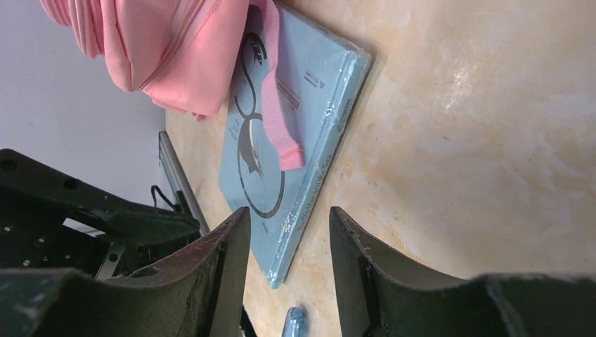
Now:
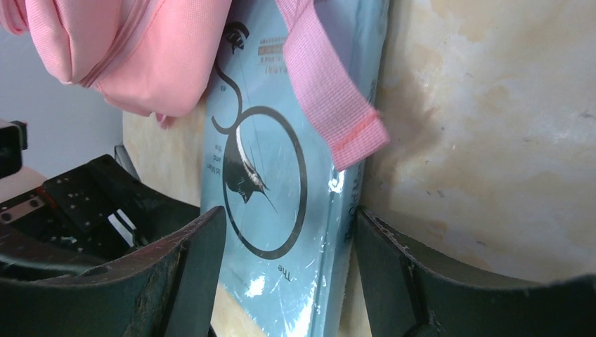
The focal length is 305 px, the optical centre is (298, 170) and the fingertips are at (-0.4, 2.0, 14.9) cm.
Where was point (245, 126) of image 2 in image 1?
[255, 122]
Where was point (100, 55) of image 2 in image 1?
[150, 71]
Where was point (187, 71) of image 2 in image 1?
[212, 84]
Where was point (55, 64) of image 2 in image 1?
[120, 81]
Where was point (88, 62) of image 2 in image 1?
[142, 77]
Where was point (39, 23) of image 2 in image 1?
[112, 56]
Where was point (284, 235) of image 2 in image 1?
[272, 204]
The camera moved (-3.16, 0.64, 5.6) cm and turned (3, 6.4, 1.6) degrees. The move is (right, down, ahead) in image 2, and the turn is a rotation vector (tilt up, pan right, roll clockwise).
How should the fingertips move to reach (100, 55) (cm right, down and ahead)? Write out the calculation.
Match in image 1: (150, 71)
Lens distortion: small
Without the rotation = (150, 71) rotated by (-3, -6.4, -1.6) degrees = (105, 88)
Parallax in y = 88 - 55 = 33 px
Pixels from centre = 88 - 170 = -82 px
Depth = (focal length * move down - pixels from centre * move ahead) / parallax = (305 * 0.64 - (-82) * 5.6) / 33 = (195.2 - (-459.2)) / 33 = 654.4 / 33 = 19.8 cm
Right of the camera ~ -13.0 cm
Down from the camera ~ -7.6 cm
From the fingertips = (right, down, depth) - fingertips = (-13.0, -7.6, 19.8) - (-0.4, 2.0, 14.9) = (-12.6, -9.6, 4.9) cm
Between the fingers? no
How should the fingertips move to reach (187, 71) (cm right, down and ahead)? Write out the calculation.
Match in image 1: (212, 84)
Lens distortion: small
Without the rotation = (212, 84) rotated by (-3, -6.4, -1.6) degrees = (173, 101)
Parallax in y = 101 - 71 = 30 px
Pixels from centre = 101 - 170 = -69 px
Depth = (focal length * move down - pixels from centre * move ahead) / parallax = (305 * 0.64 - (-69) * 5.6) / 30 = (195.2 - (-386.4)) / 30 = 581.6 / 30 = 19.4 cm
Right of the camera = (x - centre x) * depth / focal length = (187 - 298) * 19.4 / 305 = -7.1 cm
Down from the camera = (y - centre y) * depth / focal length = (71 - 170) * 19.4 / 305 = -6.3 cm
From the fingertips = (right, down, depth) - fingertips = (-7.1, -6.3, 19.4) - (-0.4, 2.0, 14.9) = (-6.7, -8.3, 4.5) cm
Between the fingers? no
